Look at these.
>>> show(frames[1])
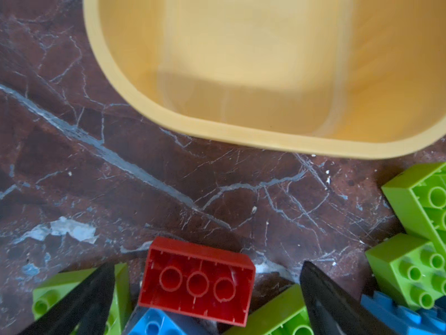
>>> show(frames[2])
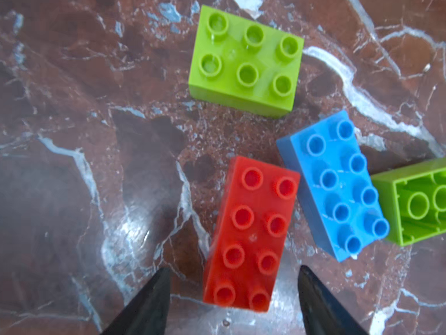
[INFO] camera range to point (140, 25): 0.099 meters
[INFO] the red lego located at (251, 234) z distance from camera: 0.086 meters
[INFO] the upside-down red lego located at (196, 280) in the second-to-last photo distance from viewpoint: 0.114 meters
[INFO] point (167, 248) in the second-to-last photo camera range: 0.110 meters
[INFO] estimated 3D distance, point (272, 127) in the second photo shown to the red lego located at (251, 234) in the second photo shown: 0.055 meters
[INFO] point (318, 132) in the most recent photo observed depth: 0.091 meters
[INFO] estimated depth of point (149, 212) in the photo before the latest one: 0.129 meters
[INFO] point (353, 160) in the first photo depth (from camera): 0.150 meters
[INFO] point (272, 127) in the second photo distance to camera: 0.108 meters
